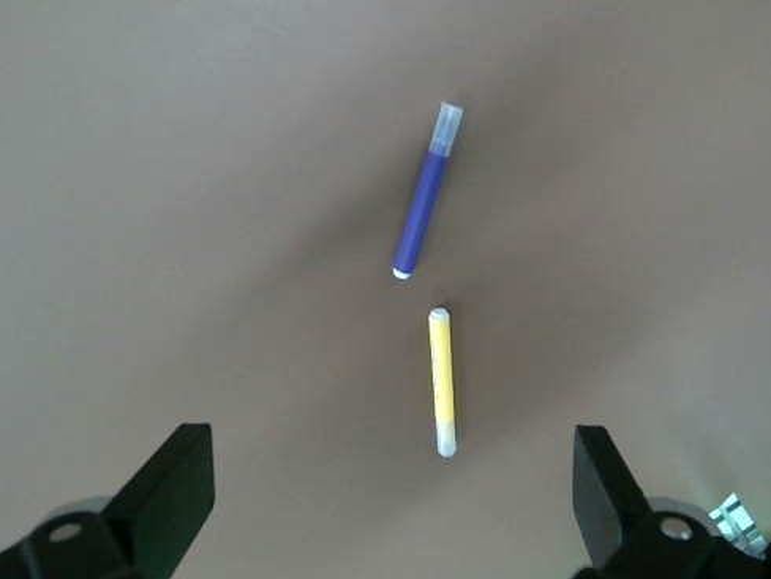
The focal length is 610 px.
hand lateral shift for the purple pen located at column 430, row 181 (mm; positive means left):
-8
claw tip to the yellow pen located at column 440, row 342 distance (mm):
317
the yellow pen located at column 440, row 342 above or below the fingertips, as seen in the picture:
above
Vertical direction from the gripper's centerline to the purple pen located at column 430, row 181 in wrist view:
up
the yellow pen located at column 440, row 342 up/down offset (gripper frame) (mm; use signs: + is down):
70
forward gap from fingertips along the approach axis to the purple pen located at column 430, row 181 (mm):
279
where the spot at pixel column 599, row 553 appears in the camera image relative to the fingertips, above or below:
below
